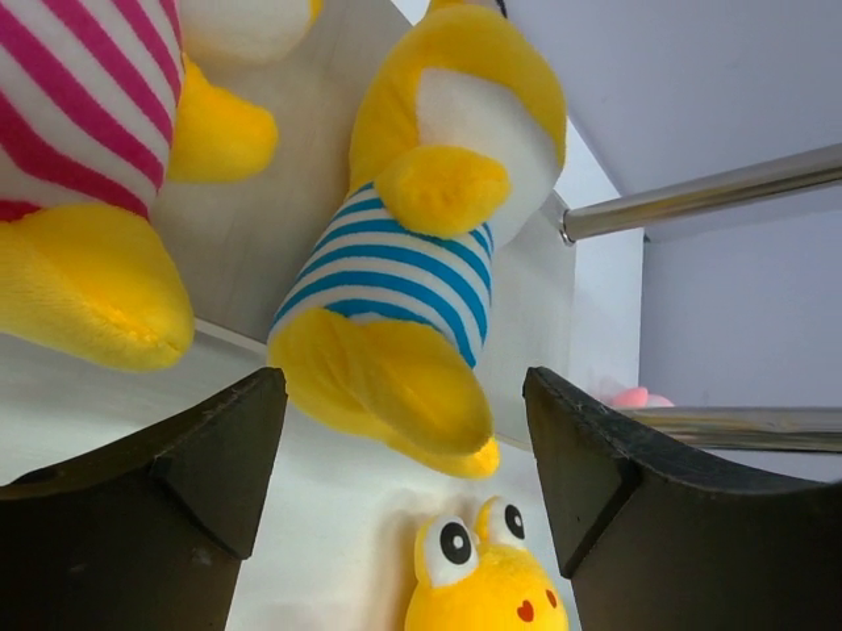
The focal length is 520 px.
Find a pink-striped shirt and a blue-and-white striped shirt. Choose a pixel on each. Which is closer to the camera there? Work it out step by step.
Pink-striped shirt: pixel (92, 72), depth ≈ 9.6 cm
Blue-and-white striped shirt: pixel (370, 270), depth ≈ 16.0 cm
Depths: 9.6 < 16.0
Answer: pink-striped shirt
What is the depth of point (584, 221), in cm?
39.3
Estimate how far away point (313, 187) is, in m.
0.216
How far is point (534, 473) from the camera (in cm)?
45.9
